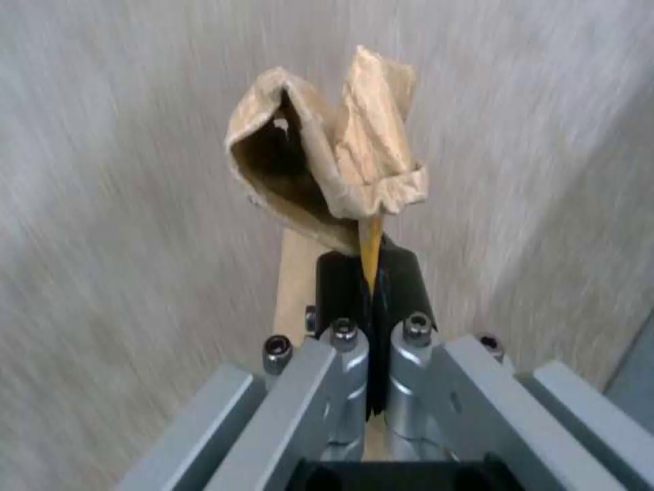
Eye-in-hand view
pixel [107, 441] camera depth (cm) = 19.9
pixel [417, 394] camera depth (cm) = 9.5
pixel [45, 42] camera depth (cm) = 20.1
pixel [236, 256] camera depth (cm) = 22.1
